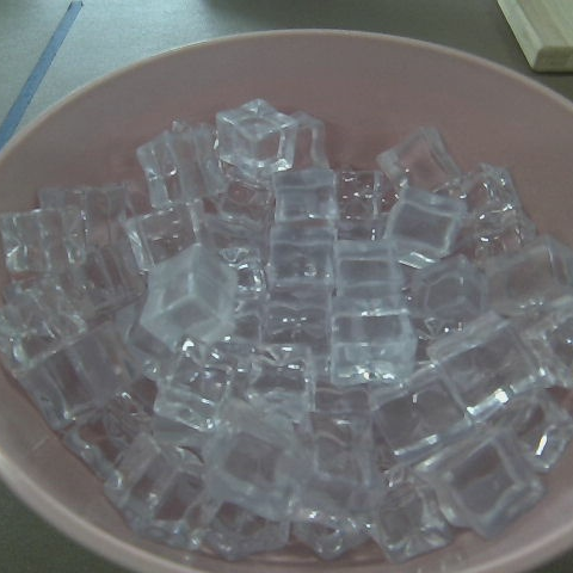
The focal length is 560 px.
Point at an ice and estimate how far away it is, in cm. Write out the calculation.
Position in the image: (484, 482)
Edge pixels: (441, 510), (523, 458)
Size in pixels = √((523 − 441)² + (510 − 458)²) = 97 px
Actual size ≈ 2.6 cm
Depth = focal length × actual size ÷ size in pixels = 560 × 2.6 ÷ 97 = 15.0 cm
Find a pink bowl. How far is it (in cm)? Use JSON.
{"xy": [375, 86], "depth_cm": 22.6}
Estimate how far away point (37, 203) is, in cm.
18.8
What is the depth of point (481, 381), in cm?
16.1
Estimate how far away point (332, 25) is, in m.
0.421
